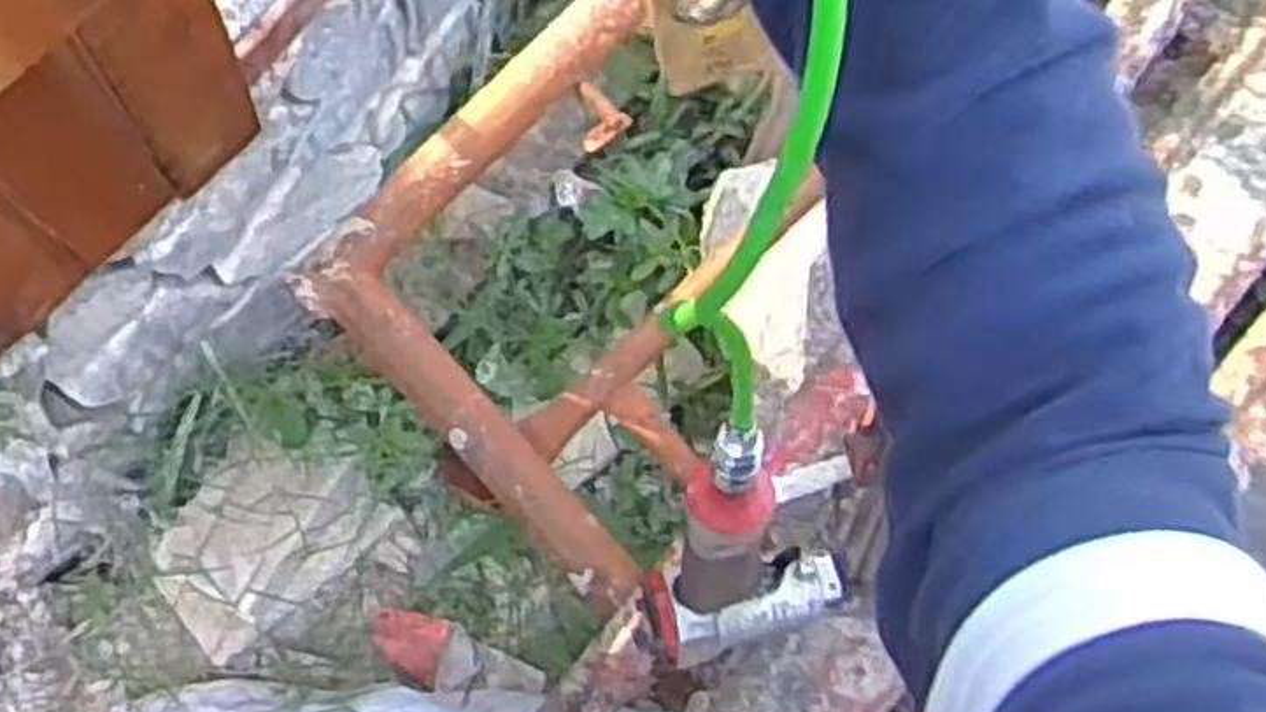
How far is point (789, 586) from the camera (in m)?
0.60
